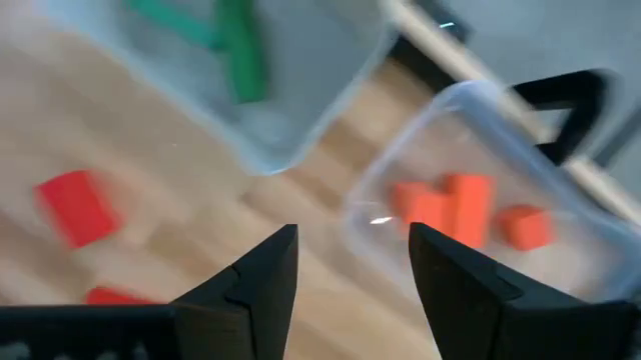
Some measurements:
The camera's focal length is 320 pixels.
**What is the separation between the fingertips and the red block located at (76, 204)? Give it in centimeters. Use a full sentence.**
The red block located at (76, 204) sits 26.7 cm from the gripper's fingertips.

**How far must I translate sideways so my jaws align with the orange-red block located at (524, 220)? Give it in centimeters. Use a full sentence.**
The lateral move that lines the hand up with the orange-red block located at (524, 220) is 16.3 cm to the right.

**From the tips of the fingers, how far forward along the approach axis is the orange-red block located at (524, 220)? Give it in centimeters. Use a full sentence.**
Projected onto the approach axis, the distance from the fingertips to the orange-red block located at (524, 220) comes to 15.8 cm.

